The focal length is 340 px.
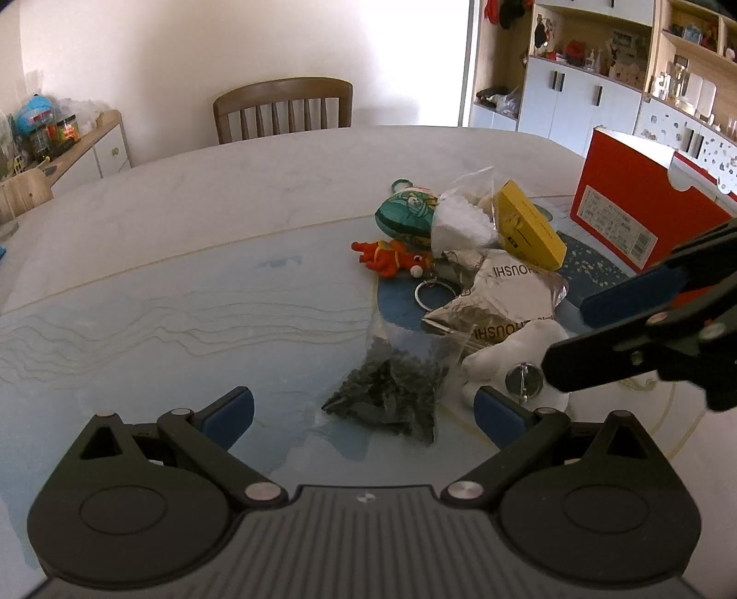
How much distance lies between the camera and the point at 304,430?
0.159 metres

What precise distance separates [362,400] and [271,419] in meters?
0.048

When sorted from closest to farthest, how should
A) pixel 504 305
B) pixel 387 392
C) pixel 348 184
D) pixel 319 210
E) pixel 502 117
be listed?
pixel 387 392
pixel 504 305
pixel 319 210
pixel 348 184
pixel 502 117

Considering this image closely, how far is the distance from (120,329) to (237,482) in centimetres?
20.1

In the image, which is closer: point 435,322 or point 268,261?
point 435,322

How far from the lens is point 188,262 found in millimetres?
253

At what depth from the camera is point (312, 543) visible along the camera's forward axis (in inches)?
1.79

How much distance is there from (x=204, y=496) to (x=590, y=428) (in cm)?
9.9

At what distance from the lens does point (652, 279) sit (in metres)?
0.112

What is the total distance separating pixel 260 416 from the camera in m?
0.163

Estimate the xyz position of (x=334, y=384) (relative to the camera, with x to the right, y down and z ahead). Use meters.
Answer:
(-0.016, 0.041, 0.179)

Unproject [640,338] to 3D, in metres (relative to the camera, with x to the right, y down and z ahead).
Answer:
(0.093, 0.011, 0.089)

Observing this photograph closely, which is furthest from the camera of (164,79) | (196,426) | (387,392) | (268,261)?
(164,79)

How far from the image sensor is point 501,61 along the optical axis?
240.6 cm

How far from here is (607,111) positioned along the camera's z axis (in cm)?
150.2

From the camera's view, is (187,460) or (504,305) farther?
(504,305)

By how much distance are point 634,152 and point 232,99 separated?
102.0cm

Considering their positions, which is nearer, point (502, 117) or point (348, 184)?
point (348, 184)

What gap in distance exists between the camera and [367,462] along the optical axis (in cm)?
14.8

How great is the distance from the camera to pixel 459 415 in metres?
0.165

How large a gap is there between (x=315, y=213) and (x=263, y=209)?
2.10 inches

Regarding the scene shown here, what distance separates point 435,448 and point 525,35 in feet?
10.887

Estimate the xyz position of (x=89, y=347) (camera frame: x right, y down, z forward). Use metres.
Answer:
(-0.195, 0.029, 0.185)
